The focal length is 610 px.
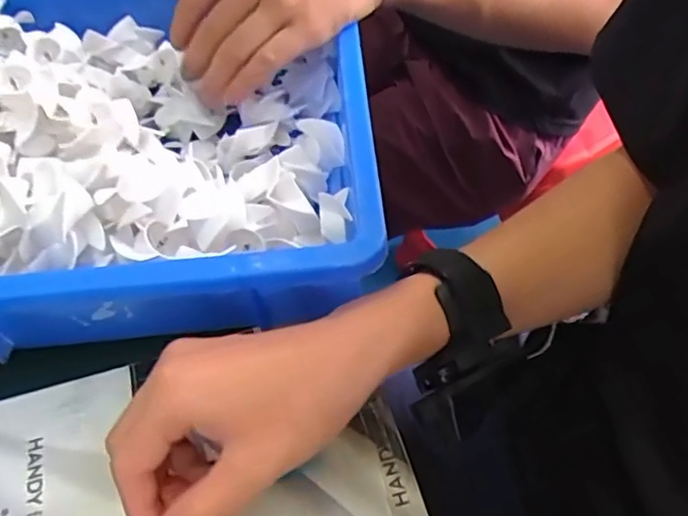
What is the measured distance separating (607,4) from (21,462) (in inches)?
19.43

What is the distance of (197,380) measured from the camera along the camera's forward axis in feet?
0.833

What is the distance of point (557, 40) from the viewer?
0.468m

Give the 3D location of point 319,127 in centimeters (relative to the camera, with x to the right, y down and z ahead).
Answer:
(-1.6, -8.5, 39.9)

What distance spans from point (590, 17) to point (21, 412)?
470 millimetres

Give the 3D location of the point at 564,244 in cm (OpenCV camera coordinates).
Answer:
(12.7, -0.8, 34.7)

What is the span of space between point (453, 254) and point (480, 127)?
423 millimetres

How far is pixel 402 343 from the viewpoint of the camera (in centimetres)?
28.7

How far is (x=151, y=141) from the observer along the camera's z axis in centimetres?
39.5

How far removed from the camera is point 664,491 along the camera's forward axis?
310 millimetres

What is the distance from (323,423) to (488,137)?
20.19 inches

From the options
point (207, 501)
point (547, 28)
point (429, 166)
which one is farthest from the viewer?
point (429, 166)

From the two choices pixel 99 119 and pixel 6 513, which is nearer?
pixel 6 513

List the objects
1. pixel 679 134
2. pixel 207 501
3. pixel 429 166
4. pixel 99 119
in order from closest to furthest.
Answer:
pixel 207 501, pixel 679 134, pixel 99 119, pixel 429 166

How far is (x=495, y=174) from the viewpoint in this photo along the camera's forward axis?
71.6 cm

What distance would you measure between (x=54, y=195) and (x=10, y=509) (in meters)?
0.162

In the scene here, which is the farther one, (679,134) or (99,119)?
(99,119)

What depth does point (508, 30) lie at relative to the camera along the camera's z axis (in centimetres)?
45.0

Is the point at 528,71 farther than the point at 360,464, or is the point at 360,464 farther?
the point at 528,71

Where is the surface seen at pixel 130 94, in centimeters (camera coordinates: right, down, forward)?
(-15.3, -11.8, 44.3)

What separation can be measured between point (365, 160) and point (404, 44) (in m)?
0.446

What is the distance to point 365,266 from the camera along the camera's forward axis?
0.949 ft

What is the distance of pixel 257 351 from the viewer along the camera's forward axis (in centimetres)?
26.5
